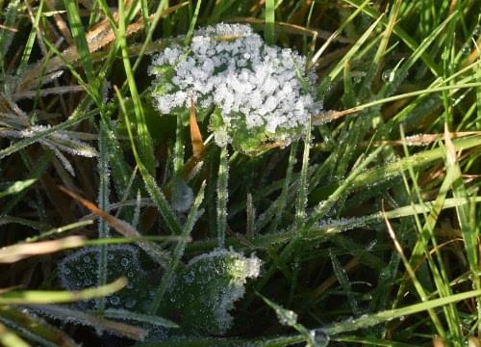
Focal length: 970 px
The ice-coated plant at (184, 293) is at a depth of 21 centimetres.
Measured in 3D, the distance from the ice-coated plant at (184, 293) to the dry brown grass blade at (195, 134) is 3 centimetres.
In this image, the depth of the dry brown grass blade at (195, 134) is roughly 21 centimetres.
